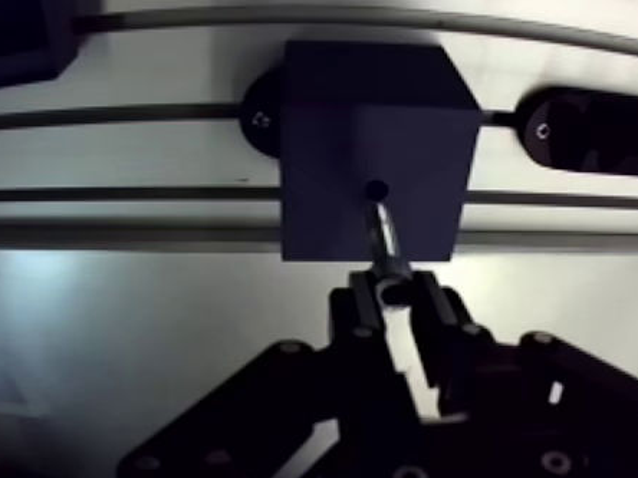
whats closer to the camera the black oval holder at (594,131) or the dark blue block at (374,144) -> dark blue block
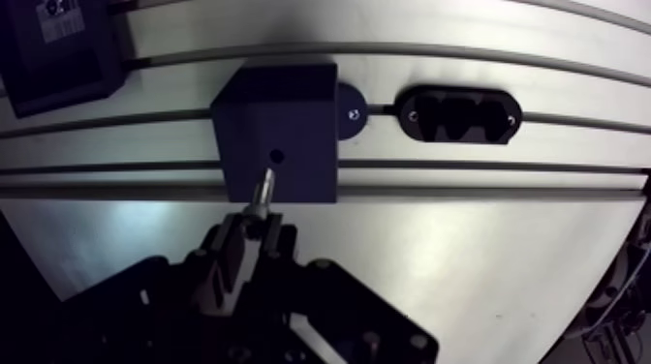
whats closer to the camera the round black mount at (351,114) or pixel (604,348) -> round black mount at (351,114)
